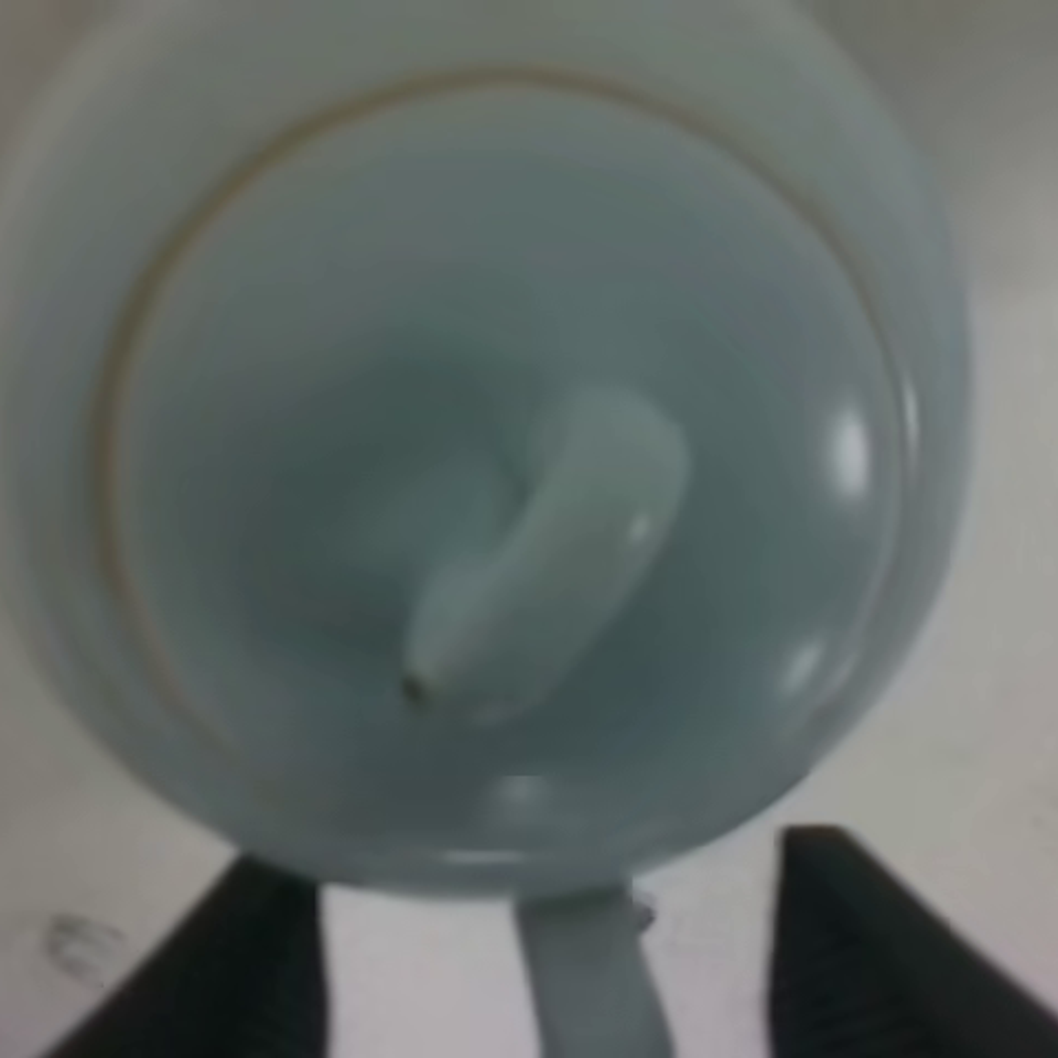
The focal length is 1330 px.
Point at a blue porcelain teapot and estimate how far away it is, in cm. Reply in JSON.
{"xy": [486, 441], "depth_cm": 7.2}
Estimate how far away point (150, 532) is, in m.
0.077
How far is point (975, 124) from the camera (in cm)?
14.8
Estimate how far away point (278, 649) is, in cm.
7.8
